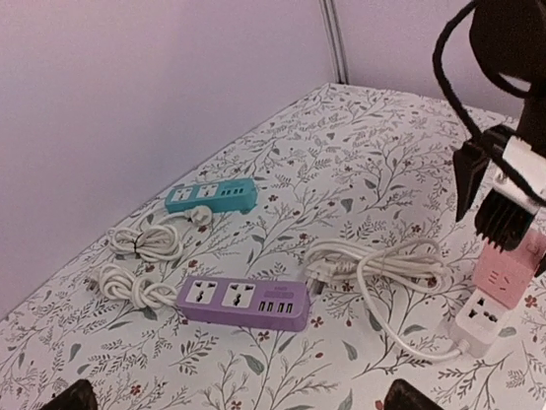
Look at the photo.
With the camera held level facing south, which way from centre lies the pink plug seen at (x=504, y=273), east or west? west
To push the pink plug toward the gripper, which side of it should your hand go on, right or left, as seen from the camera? right
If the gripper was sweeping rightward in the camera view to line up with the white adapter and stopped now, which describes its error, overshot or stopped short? stopped short
